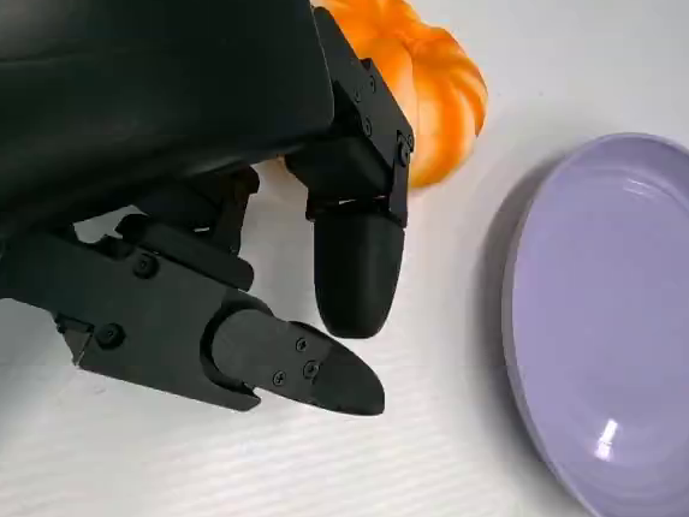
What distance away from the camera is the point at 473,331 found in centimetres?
22.1

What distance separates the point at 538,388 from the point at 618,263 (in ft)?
0.29

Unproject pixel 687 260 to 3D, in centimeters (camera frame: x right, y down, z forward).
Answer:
(20.0, 0.1, 27.6)

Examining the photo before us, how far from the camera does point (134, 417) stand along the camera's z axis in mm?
168

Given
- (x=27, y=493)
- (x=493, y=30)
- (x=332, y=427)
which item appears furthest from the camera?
(x=493, y=30)

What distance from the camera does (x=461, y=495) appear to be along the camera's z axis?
20.8 cm

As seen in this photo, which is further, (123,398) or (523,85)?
(523,85)

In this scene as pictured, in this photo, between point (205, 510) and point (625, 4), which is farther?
point (625, 4)

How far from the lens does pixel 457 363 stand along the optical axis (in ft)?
0.71

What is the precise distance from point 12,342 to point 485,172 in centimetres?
21.0

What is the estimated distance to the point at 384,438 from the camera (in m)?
0.20

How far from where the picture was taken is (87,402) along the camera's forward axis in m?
0.16

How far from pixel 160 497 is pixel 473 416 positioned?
133 mm

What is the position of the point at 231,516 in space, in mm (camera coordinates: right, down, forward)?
(-42, 96, 175)

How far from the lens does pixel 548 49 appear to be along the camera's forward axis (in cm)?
26.1

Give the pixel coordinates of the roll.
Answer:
(425, 82)

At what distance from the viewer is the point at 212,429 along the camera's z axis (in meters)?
0.18

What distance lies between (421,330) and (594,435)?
0.11 meters

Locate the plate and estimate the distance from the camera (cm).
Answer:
(623, 324), 25.0 cm
